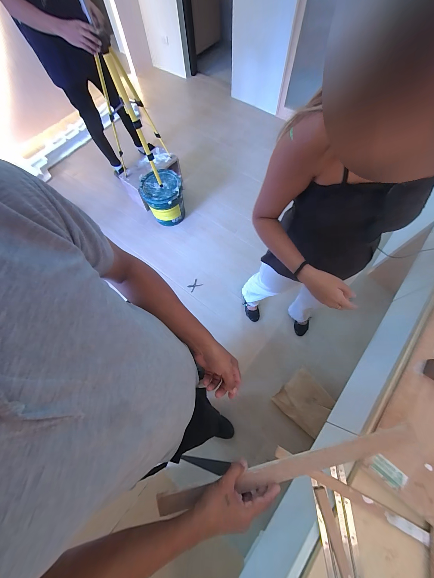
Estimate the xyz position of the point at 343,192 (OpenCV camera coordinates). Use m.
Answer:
(0.259, -0.197, 0.447)

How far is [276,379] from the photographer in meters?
1.32

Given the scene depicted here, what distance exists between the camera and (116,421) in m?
0.24

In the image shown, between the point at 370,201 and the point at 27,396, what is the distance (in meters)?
0.58

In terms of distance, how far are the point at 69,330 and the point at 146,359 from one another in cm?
11.9

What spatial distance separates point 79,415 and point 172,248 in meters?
1.79

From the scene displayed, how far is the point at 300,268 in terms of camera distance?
1.687ft

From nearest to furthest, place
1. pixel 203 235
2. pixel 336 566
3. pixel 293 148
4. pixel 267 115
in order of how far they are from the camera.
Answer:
1. pixel 293 148
2. pixel 336 566
3. pixel 203 235
4. pixel 267 115

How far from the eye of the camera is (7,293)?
167mm

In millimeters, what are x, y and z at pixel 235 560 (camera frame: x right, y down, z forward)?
(70, 1043, 839)

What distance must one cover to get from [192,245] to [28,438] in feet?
5.69

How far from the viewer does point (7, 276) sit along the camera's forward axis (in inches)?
6.74

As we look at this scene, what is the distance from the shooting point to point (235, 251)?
1712 mm

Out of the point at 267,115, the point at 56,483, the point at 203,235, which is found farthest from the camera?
the point at 267,115

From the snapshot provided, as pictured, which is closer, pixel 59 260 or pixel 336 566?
pixel 59 260

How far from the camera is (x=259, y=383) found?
4.369 ft

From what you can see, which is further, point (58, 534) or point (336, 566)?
point (336, 566)

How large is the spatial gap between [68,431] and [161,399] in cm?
13.2

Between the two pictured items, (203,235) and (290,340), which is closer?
(290,340)

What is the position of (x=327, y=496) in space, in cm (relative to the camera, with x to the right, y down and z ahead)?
(25.2, 47.7, 50.1)

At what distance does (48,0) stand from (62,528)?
6.578 feet

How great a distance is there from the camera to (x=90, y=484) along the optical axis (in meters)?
0.21

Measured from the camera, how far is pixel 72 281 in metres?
0.22
